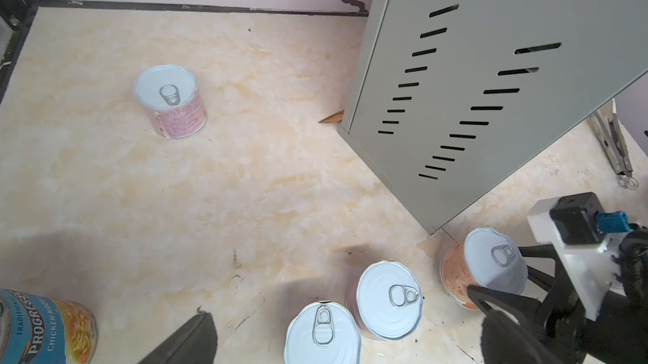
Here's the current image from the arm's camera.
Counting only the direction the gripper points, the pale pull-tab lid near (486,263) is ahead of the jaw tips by 181 mm.
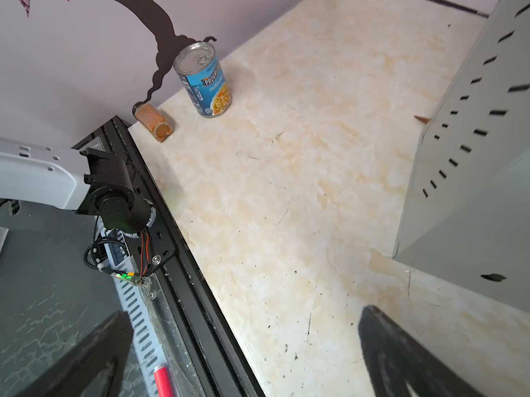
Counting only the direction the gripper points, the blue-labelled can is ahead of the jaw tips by 426 mm.
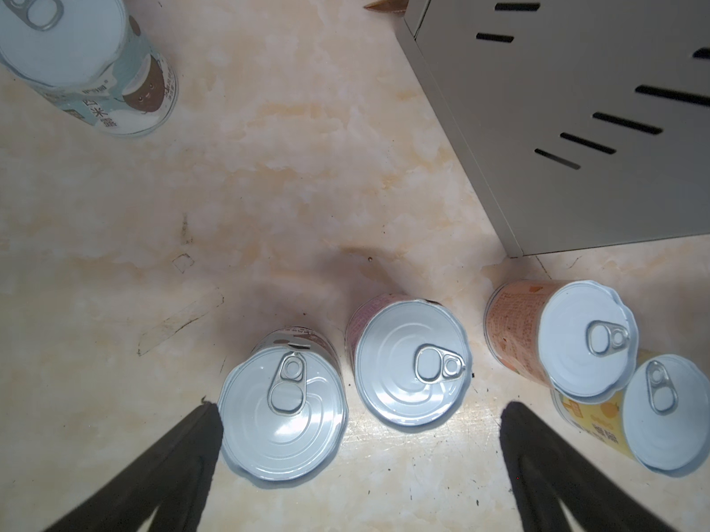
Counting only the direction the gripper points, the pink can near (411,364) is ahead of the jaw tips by 71 mm.
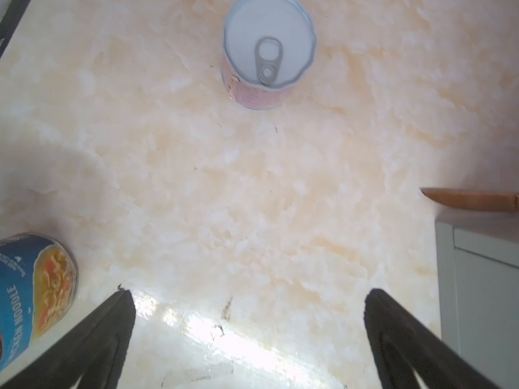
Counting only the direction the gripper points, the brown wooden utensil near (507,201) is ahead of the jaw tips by 159 mm.
